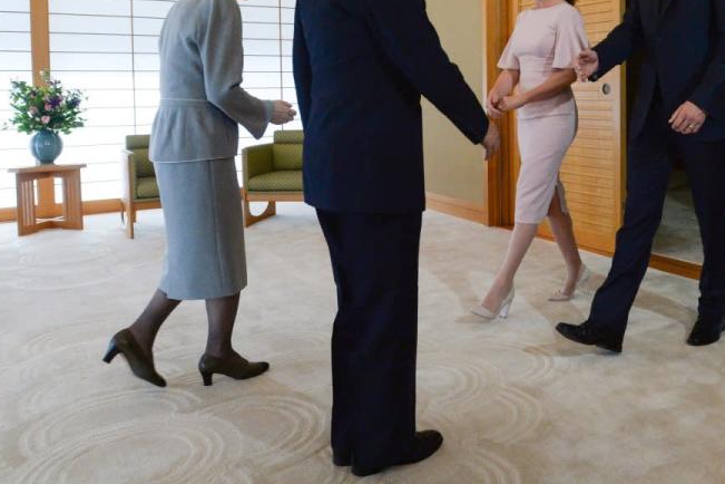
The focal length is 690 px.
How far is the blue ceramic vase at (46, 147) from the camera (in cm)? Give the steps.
Edge pixels: (46, 130), (46, 164)
Physical size ≈ 24.0 cm
Size in the image = 164 − 130 = 34 px
Distance from the camera = focal length × physical size / size in the image = 690 × 24.0 / 34 = 487.1 cm
